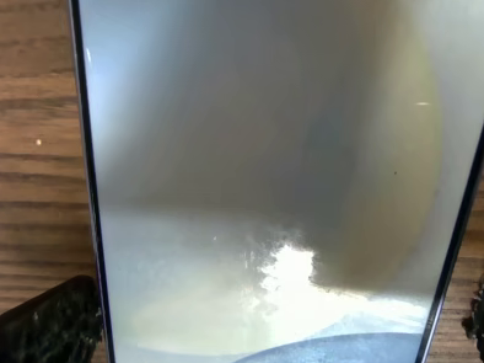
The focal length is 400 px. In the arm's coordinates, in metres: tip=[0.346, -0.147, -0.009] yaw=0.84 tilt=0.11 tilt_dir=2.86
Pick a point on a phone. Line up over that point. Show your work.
Phone: pixel (296, 58)
Going straight down, the gripper lands at: (291, 299)
Gap right in the picture ≈ 0.000 m
Gap up in the picture ≈ 0.057 m
Picture right, in the arm's axes = (cos(yaw), sin(yaw)) = (cos(0.84), sin(0.84)) = (0.667, 0.745)
Picture up, in the arm's axes = (-sin(yaw), cos(yaw)) = (-0.745, 0.667)
Move = gap right * picture right + gap up * picture up = 0.000 * (0.667, 0.745) + 0.057 * (-0.745, 0.667) = (-0.042, 0.038) m
Goal = tip + move = (0.346, -0.147) + (-0.042, 0.038) = (0.304, -0.109) m
Distance to move = sqrt((-0.042)^2 + 0.038^2) = 0.057 m
Already lined up (within 0.02 m)? 0.057 >= 0.02, so no
